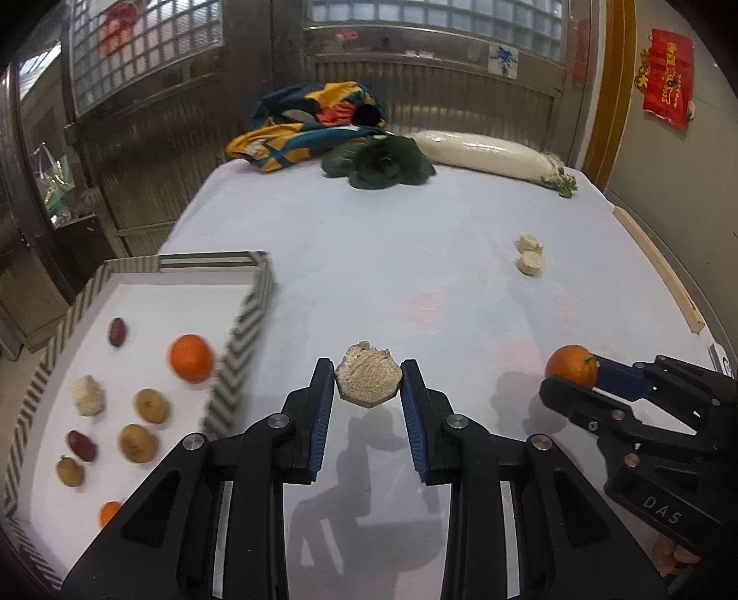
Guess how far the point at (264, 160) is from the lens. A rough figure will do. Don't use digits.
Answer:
four hundred twenty-eight millimetres
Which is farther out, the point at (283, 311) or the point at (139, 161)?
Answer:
the point at (139, 161)
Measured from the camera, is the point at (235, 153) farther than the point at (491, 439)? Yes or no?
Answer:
yes
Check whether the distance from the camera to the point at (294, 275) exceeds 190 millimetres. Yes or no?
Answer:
yes
